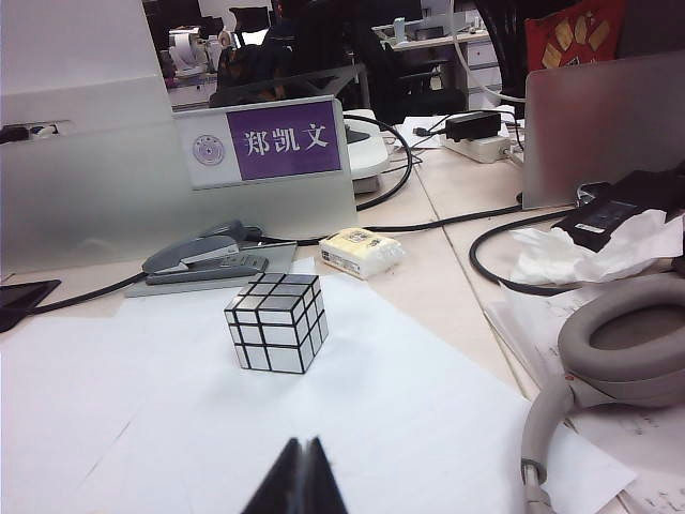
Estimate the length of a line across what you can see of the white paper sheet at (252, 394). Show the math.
Actual span: about 40.8 cm
Edge pixels: (8, 394), (517, 394)
Span in pixels = 517 - 8 = 509 px
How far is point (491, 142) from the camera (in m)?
0.803
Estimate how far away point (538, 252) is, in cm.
46.9
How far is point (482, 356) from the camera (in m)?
0.371
